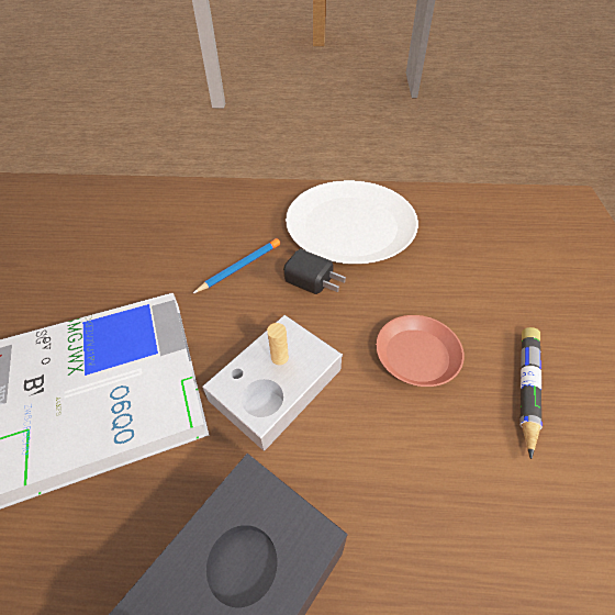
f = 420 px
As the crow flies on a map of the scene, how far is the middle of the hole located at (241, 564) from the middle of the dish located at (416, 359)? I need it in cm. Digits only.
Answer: 18.8
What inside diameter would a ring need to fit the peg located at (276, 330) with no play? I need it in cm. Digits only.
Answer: 1.3
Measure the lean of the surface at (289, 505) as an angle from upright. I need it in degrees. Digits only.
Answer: 90
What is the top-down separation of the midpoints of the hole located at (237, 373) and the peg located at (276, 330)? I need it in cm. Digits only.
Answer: 3.3
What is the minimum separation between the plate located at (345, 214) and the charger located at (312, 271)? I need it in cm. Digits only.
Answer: 0.6
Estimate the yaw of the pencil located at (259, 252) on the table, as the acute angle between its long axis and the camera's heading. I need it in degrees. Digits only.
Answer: 48
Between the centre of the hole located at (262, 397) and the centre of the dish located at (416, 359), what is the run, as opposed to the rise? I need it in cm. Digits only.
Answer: 12.6
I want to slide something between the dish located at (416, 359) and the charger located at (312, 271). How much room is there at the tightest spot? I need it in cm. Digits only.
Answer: 5.2
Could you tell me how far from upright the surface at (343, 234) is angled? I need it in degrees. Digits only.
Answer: 90
